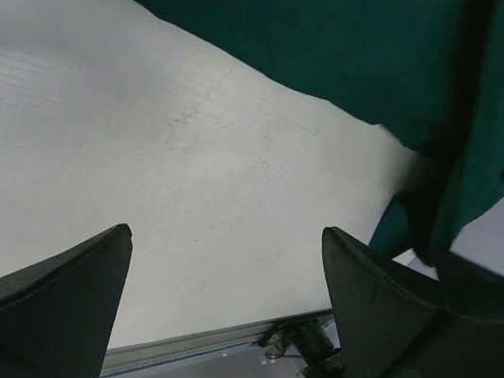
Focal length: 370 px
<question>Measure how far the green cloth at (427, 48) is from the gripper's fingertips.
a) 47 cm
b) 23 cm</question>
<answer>b</answer>
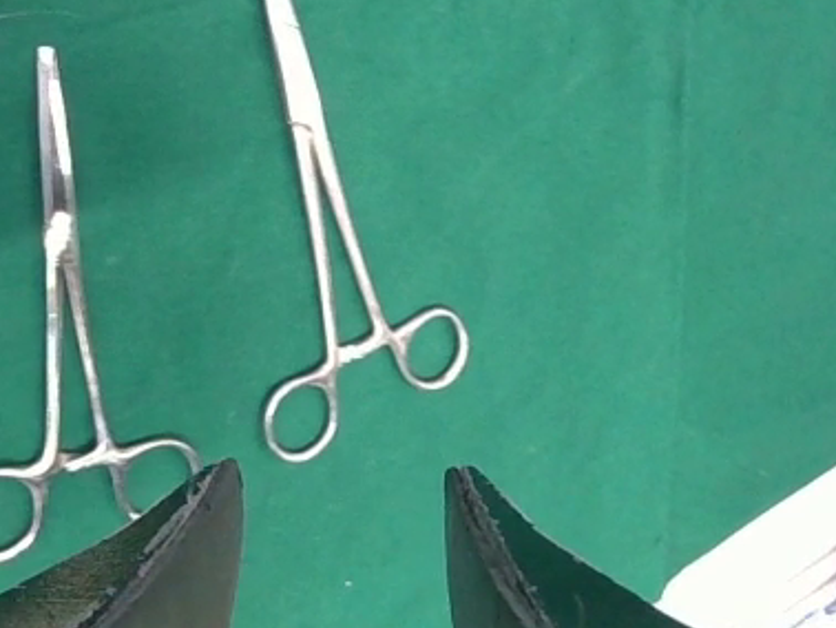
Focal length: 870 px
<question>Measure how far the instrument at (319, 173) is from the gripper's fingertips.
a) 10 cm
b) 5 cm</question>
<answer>a</answer>
